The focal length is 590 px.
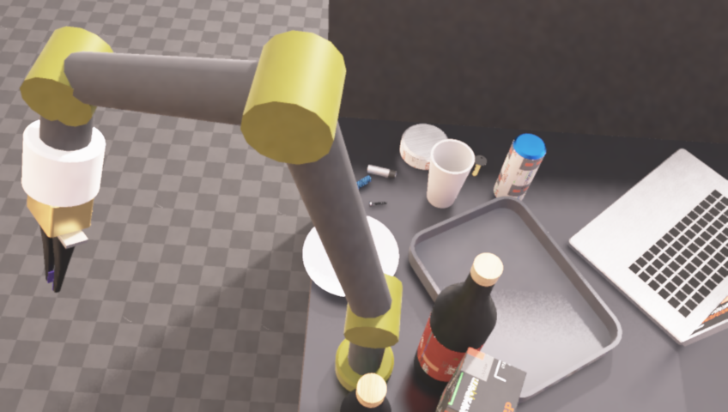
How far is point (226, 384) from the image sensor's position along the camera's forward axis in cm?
144.3

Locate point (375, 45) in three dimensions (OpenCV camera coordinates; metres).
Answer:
(0.024, -0.328, 1.204)

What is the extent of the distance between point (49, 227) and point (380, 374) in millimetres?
453

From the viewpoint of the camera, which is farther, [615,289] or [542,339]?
[615,289]

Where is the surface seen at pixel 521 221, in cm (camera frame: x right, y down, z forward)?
(26.9, 2.7, 100.8)

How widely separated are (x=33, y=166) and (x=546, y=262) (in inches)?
29.32

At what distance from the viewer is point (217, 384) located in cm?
144.0

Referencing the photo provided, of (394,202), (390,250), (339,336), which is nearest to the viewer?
(339,336)

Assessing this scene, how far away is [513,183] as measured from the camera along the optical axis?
97.7 cm

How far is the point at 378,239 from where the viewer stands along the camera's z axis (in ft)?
3.156

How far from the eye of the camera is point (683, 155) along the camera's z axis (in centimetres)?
110.4

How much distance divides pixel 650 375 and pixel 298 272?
96.7 cm

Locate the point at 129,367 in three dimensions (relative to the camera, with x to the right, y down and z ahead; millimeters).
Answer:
(-576, 397, 1450)

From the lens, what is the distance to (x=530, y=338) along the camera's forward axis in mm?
890

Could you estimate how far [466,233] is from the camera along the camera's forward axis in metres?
0.989

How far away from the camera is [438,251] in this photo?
3.165 ft

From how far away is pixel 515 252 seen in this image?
3.192ft

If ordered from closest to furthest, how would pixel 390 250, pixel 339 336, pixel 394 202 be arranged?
1. pixel 339 336
2. pixel 390 250
3. pixel 394 202

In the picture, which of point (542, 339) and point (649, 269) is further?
point (649, 269)

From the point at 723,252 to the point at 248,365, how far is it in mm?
1061

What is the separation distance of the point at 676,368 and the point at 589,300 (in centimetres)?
15.3

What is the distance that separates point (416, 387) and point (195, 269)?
3.087 ft

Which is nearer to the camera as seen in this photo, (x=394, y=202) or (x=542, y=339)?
(x=542, y=339)
